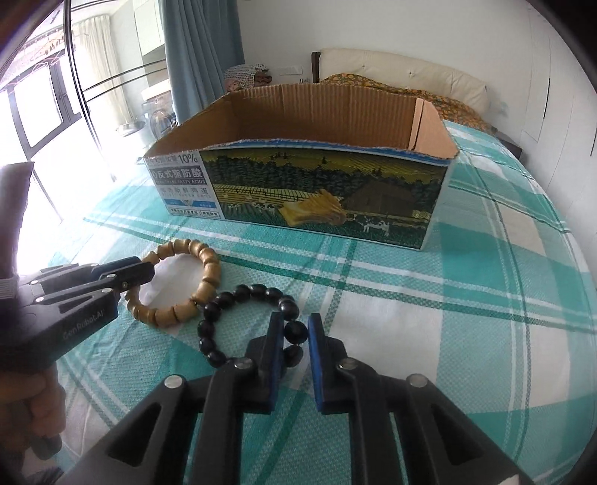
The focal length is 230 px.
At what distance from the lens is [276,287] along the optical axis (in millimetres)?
164

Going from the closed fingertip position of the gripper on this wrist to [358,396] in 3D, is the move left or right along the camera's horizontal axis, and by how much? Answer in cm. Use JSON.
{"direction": "right", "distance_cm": 1.8}

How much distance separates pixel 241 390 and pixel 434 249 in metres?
0.183

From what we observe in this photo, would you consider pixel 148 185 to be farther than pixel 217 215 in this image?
Yes

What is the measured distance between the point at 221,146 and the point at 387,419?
0.180 metres

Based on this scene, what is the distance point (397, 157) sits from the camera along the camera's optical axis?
120 mm

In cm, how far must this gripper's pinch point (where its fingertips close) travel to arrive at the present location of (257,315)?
3.4

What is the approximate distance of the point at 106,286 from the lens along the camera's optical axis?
4.54 inches

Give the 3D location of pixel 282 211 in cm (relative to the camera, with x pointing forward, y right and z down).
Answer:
(18.6, -1.0, -3.8)

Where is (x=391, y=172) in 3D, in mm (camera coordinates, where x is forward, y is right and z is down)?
(130, 62, -54)

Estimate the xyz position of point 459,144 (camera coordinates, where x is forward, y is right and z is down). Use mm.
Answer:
(327, 330, -227)

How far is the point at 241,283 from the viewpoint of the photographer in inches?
6.65

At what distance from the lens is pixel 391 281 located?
15.8 centimetres

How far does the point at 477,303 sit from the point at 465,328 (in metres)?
0.027

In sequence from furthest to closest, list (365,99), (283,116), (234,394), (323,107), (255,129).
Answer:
1. (255,129)
2. (283,116)
3. (323,107)
4. (365,99)
5. (234,394)

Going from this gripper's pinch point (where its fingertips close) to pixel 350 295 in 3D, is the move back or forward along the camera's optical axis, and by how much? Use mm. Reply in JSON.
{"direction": "forward", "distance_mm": 25}

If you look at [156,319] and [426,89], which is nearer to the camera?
[156,319]

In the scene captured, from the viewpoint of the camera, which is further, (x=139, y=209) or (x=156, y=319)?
(x=139, y=209)

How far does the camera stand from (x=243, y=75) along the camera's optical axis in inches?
64.41

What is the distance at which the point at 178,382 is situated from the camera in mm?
60

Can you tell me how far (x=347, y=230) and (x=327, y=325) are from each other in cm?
8.0

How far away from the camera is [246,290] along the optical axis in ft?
0.509

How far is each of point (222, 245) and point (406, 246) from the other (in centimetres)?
15.8

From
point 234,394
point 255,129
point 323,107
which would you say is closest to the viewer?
point 234,394

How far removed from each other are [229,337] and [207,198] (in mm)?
130

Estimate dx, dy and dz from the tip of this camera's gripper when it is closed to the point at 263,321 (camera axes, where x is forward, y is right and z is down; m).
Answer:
(0.018, -0.021, 0.006)

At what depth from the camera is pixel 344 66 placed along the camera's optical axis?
4.933ft
